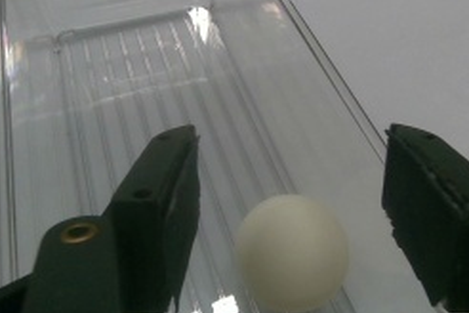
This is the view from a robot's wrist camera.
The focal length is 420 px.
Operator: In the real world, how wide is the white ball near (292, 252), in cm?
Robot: Approximately 3.8 centimetres.
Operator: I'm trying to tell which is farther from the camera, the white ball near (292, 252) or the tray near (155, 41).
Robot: The tray.
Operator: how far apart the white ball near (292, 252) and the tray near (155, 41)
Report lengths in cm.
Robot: Approximately 15.6 centimetres.
